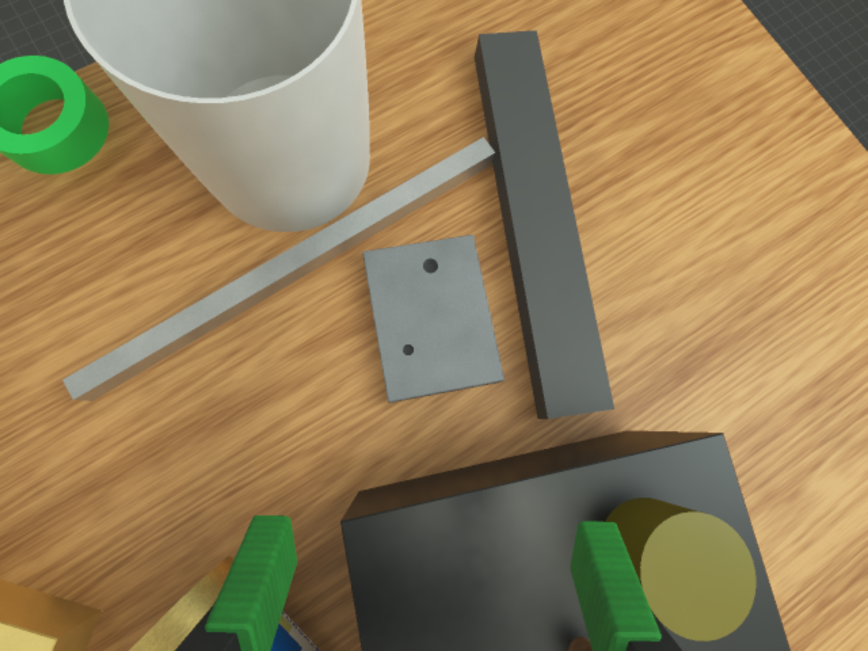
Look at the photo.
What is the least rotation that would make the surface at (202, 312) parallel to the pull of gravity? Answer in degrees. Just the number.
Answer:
89
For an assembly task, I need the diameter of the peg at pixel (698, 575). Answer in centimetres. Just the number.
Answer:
3.2
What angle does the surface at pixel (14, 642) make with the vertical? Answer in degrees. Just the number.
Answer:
90
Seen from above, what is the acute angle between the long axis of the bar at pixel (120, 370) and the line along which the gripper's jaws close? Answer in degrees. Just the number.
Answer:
35
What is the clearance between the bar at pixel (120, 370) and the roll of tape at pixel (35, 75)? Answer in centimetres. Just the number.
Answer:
9.7
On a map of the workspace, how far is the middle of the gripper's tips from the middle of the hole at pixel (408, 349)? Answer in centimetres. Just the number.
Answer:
5.7
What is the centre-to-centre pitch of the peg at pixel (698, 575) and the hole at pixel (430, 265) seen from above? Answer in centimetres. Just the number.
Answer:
13.1
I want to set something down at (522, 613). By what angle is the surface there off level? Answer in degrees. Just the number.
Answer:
0
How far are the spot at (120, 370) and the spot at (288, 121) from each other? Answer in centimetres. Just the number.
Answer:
13.5
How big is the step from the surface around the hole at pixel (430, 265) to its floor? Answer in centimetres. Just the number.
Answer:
0.9
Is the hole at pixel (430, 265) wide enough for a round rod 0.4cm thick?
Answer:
Yes.
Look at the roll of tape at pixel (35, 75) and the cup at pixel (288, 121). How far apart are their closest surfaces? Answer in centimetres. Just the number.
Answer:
4.8
